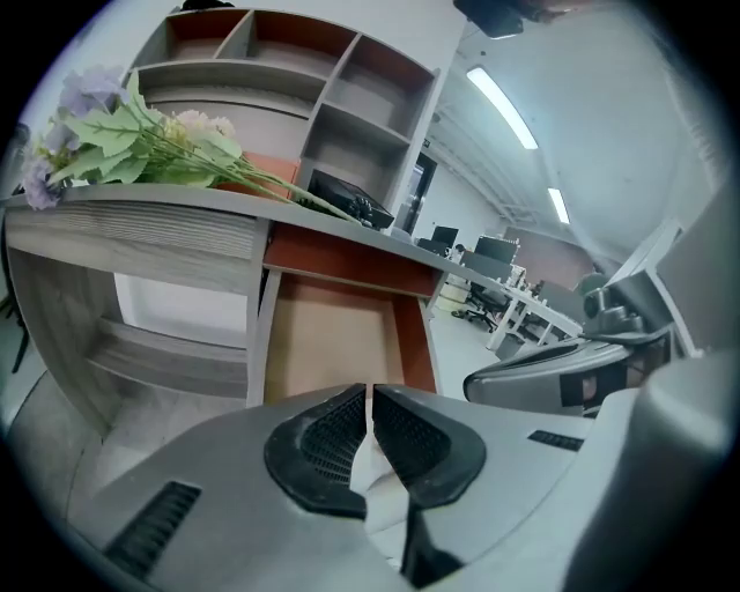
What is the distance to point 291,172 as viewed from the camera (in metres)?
0.214

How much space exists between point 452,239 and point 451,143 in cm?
183.5

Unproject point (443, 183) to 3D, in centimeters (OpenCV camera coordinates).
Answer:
(161.0, -240.3, 316.2)

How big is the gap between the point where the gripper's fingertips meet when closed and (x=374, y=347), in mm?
120

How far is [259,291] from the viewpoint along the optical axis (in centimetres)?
14.8

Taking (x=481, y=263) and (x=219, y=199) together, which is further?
(x=481, y=263)

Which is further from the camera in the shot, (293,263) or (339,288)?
(339,288)

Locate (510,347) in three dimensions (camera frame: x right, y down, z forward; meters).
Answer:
(1.597, 0.587, 1.582)

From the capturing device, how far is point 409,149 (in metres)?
0.377

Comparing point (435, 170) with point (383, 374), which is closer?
point (383, 374)

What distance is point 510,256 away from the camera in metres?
1.745

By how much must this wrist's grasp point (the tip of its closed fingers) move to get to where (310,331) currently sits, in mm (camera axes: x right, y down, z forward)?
(-77, -10, 89)

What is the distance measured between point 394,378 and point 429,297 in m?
0.120

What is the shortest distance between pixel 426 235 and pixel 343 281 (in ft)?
12.774

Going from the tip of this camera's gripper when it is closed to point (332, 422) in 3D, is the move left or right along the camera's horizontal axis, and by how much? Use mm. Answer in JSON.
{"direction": "left", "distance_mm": 24}

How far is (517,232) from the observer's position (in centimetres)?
380.4

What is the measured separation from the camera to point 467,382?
0.349ft

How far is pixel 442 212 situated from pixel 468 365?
10.758 ft

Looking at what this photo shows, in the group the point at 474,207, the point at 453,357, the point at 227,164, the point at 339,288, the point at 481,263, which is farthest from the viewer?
the point at 474,207

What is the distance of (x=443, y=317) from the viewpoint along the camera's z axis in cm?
248.9

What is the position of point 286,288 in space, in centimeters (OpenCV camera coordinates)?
(-10.5, -0.9, 20.9)

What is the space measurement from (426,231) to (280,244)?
3920mm

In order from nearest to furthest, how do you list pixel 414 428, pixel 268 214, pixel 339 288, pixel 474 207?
1. pixel 414 428
2. pixel 268 214
3. pixel 339 288
4. pixel 474 207

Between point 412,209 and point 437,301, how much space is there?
2018mm

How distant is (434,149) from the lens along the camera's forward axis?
2528mm

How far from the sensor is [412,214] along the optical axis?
342.9 cm

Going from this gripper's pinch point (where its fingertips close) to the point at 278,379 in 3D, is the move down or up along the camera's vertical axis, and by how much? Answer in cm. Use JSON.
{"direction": "down", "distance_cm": 3.4}
